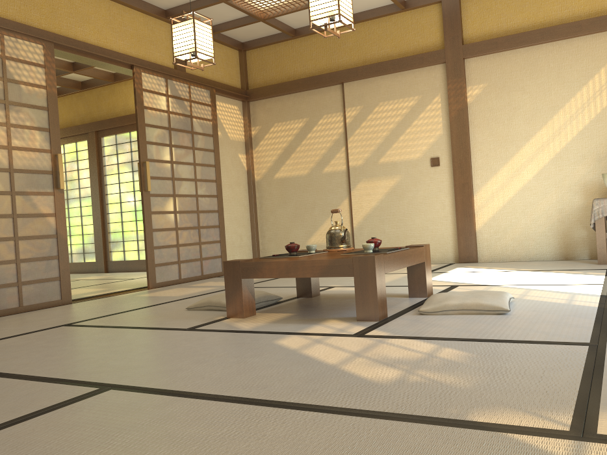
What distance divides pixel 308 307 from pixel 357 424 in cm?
224

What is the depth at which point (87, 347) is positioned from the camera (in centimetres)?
290

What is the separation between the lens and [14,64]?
4664 millimetres

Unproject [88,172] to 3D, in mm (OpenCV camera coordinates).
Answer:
(-3435, -878, 9234)

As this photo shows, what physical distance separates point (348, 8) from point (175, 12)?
3122mm

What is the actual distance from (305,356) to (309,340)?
0.31 m

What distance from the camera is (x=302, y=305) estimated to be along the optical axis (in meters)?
3.88

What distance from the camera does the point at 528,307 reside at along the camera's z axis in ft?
10.4

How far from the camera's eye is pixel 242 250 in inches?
293

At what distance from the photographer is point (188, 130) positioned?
255 inches

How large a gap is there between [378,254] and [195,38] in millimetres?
2222

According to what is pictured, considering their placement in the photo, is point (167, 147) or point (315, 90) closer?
point (167, 147)

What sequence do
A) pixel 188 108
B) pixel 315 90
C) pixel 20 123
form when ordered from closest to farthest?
pixel 20 123 < pixel 188 108 < pixel 315 90

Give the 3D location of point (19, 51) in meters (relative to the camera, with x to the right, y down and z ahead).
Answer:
(-2.31, -1.44, 4.71)

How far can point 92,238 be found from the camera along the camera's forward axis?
925 centimetres

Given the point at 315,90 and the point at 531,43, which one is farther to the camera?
the point at 315,90

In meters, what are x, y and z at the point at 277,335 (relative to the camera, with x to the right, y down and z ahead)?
(-0.13, 0.54, 2.86)

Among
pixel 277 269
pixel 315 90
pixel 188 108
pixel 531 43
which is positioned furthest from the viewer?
pixel 315 90

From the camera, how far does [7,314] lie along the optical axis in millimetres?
4475

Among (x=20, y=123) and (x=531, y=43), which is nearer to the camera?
(x=20, y=123)

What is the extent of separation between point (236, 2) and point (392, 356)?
493cm

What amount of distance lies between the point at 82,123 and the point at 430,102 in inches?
223

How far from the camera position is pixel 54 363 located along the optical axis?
2582 millimetres
